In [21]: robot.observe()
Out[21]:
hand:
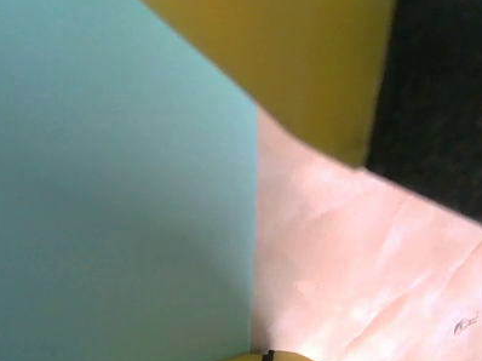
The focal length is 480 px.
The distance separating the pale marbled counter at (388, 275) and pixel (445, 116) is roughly 3.5 inches.
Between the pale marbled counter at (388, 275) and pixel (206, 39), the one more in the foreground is pixel (206, 39).
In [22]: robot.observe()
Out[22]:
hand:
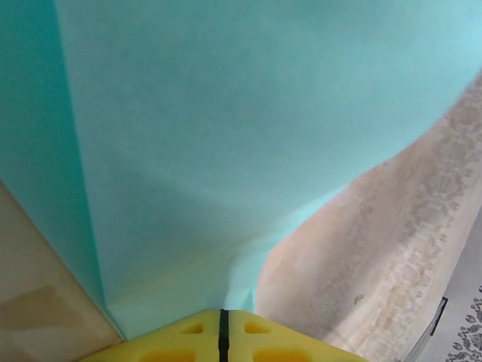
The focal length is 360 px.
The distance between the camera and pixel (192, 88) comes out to 2.6 inches.
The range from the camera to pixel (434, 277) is 16.4 inches.
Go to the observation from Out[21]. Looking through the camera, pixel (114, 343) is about 2.8 inches away.
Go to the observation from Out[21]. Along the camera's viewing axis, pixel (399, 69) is 1.0 inches out.
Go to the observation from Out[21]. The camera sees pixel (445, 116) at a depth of 1.0 inches.
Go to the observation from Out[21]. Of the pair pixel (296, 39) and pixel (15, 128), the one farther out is pixel (15, 128).
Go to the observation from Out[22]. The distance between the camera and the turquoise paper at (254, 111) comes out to 3.2 inches.
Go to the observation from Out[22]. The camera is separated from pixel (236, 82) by 2.9 inches.
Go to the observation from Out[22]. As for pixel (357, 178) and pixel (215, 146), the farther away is pixel (357, 178).
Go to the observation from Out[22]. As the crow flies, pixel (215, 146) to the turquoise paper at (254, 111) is 0.5 inches.
